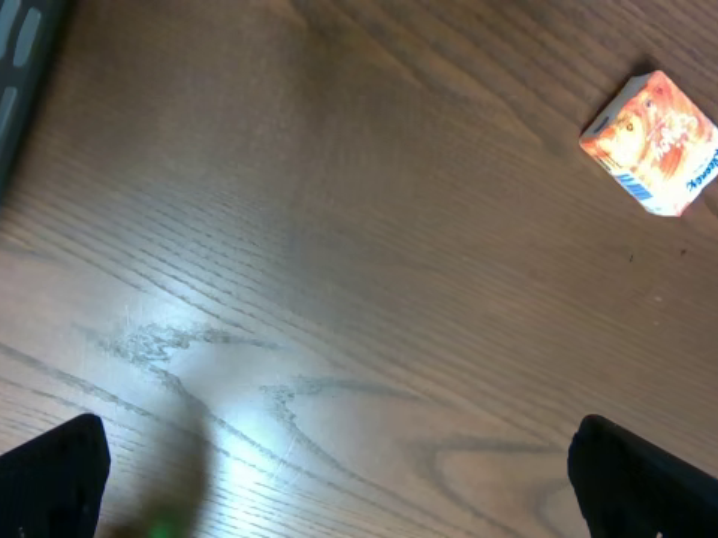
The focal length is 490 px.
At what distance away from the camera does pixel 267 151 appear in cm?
28.1

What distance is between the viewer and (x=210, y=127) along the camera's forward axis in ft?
0.894

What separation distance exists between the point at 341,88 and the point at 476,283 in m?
0.148

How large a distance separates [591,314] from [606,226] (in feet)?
0.200

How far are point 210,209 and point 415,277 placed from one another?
133mm

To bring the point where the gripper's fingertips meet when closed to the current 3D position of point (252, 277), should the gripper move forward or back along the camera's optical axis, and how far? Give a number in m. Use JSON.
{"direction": "forward", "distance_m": 0.200}

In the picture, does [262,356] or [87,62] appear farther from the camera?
[262,356]

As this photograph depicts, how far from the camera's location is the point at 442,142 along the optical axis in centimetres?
29.6

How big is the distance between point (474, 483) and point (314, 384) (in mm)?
144

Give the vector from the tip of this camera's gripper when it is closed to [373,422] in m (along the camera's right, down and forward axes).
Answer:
(0.015, 0.070, 0.236)

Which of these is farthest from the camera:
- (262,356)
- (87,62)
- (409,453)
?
(409,453)

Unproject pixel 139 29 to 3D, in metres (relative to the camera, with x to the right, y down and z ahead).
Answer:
(-0.119, -0.130, 0.256)

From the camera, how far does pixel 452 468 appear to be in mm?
350

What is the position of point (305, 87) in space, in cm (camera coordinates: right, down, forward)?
(-3.1, -10.4, 27.6)

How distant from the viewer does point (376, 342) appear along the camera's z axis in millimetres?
318

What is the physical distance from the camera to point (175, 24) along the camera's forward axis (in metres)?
0.258

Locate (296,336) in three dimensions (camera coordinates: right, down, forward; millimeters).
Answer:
(-40, 43, 309)

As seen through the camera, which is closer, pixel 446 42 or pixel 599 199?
pixel 446 42

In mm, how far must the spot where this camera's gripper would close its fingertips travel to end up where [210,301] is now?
217

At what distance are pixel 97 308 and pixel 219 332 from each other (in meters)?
0.073

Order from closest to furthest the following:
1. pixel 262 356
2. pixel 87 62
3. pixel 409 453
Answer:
1. pixel 87 62
2. pixel 262 356
3. pixel 409 453

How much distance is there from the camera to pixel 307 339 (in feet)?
1.018

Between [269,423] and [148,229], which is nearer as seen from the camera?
[148,229]

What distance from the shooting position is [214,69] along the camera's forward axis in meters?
0.266

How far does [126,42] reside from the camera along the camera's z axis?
25.6 centimetres

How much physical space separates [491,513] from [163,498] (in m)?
0.236

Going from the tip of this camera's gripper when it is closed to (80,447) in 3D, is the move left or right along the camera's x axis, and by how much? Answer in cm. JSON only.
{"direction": "left", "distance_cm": 4.8}
